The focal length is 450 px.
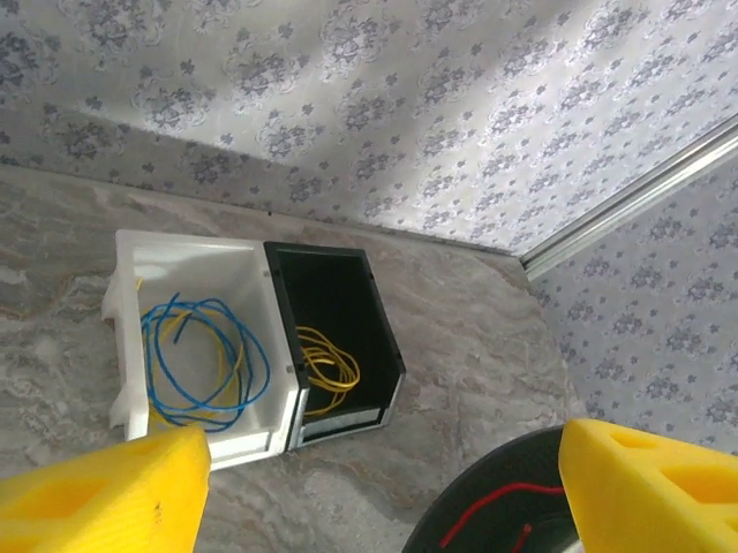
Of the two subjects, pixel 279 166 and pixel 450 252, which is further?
pixel 450 252

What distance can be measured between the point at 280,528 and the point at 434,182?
1.462 ft

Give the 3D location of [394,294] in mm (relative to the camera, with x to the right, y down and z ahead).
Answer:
(27, 23, 610)

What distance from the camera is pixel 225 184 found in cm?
51.2

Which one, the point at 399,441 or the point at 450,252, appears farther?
the point at 450,252

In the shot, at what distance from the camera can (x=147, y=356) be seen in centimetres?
35.3

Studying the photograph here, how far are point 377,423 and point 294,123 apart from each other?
0.314 m

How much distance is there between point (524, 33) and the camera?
0.436 meters

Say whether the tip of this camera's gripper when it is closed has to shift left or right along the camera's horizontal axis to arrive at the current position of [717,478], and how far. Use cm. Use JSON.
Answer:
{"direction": "right", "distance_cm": 5.2}

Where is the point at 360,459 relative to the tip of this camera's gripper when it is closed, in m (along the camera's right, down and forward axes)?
(-0.016, 0.148, 0.362)

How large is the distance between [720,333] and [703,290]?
6.8 cm

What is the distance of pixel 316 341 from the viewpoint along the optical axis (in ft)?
1.557

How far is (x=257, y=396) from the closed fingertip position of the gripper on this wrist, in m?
0.278

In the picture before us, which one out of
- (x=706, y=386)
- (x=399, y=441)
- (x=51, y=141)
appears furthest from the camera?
(x=706, y=386)

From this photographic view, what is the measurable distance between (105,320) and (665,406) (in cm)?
80.4

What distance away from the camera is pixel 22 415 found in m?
0.313

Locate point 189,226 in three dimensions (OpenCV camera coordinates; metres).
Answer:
(-0.193, -0.053, 0.472)

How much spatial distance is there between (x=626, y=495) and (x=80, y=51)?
43.1cm

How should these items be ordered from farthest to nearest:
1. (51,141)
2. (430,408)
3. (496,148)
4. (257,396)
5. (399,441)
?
(496,148) → (430,408) → (399,441) → (51,141) → (257,396)

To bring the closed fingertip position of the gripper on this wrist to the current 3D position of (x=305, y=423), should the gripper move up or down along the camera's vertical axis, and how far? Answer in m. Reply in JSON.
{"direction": "down", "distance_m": 0.091}

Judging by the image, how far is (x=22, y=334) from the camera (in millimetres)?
336

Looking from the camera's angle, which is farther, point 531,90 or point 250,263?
point 531,90

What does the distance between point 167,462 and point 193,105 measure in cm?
40.3

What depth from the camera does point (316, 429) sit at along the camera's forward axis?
1.305ft

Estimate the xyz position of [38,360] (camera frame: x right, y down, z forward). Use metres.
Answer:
(-0.251, 0.062, 0.334)

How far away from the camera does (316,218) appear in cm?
61.5

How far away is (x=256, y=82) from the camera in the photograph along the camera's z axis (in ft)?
1.335
